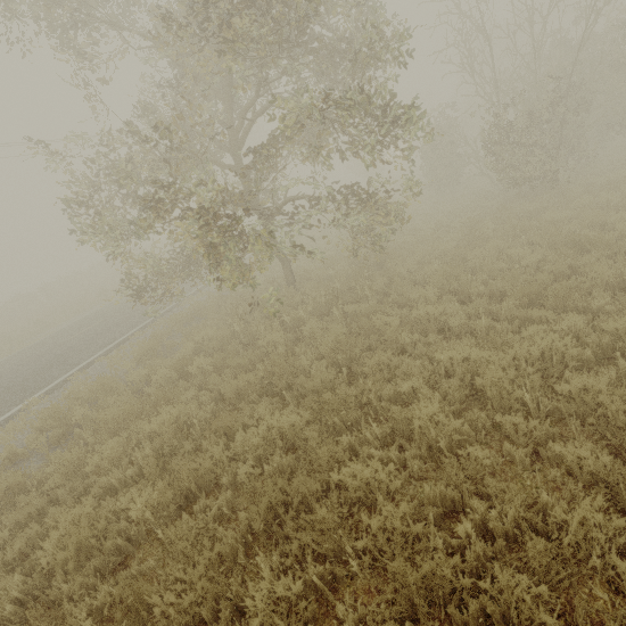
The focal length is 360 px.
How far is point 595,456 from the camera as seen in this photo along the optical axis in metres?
3.91

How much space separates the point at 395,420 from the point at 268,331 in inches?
173

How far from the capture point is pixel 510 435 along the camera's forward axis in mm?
4552

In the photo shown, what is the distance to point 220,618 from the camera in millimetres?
3744

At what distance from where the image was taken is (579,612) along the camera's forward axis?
2.66m

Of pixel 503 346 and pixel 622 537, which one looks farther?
pixel 503 346

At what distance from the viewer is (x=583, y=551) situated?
3.17m

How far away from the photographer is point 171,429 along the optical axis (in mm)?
6353

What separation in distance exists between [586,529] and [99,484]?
6.52 m

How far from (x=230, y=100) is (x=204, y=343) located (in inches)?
273

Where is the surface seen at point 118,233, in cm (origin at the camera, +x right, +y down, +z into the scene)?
(-509, -209, 963)

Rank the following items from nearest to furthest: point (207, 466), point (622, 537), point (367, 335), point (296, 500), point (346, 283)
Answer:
point (622, 537) < point (296, 500) < point (207, 466) < point (367, 335) < point (346, 283)

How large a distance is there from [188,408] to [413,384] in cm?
429

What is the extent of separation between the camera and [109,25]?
28.9 feet

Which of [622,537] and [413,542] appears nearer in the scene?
[622,537]

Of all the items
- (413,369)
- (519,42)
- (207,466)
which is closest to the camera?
(207,466)

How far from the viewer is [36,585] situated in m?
4.69

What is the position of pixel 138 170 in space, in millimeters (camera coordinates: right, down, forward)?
(-4822, -3965, 10094)

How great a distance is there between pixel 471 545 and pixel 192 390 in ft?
20.2

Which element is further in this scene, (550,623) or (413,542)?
(413,542)

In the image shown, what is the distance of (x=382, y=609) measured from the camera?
117 inches

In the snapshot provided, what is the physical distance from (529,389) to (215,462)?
4538 millimetres

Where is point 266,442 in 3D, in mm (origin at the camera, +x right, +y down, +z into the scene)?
(-722, 2045, 5836)
